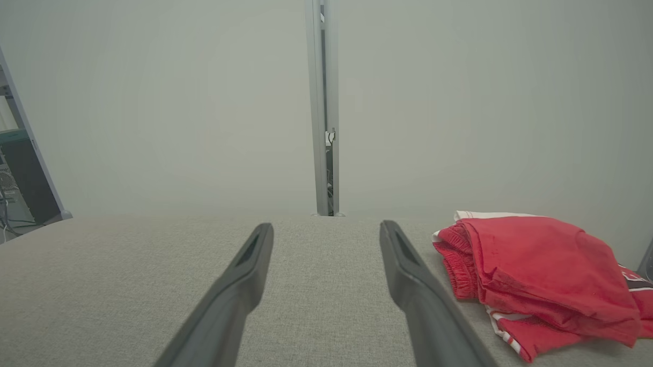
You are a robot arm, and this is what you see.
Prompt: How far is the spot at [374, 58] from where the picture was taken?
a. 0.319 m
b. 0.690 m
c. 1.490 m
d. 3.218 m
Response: b. 0.690 m

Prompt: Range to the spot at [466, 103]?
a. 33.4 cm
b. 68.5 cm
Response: b. 68.5 cm

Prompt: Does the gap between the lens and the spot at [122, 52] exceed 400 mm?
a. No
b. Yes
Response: b. Yes

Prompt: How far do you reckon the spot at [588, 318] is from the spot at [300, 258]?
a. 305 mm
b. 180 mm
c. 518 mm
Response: a. 305 mm

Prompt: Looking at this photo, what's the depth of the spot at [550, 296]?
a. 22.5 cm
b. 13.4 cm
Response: a. 22.5 cm

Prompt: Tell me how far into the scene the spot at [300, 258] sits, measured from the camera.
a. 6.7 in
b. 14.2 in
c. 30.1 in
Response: b. 14.2 in

